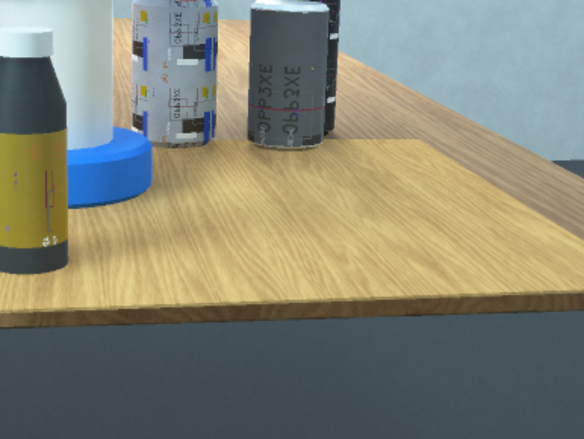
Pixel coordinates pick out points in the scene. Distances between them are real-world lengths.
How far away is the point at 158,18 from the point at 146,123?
0.088 m

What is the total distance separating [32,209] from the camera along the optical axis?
59.6 centimetres

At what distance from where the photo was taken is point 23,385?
223.3 cm

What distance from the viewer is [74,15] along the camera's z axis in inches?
28.82

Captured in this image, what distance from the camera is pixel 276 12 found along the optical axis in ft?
2.997

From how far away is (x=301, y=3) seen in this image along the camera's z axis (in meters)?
0.933

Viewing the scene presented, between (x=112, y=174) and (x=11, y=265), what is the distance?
0.156m

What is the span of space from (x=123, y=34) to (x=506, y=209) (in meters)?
1.152

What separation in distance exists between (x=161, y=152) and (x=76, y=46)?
19.9 centimetres

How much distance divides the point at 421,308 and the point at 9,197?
0.240 meters

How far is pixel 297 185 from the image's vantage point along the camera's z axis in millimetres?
828

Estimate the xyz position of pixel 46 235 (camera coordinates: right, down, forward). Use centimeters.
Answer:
(-13.3, 0.9, 60.3)

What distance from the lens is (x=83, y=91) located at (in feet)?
2.458

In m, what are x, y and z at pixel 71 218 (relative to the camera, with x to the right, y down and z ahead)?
(-0.141, -0.001, 0.717)

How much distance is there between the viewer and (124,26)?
1931mm

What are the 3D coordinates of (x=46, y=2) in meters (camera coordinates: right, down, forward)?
(-0.160, -0.141, 0.724)

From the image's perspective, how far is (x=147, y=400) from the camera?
2.188m
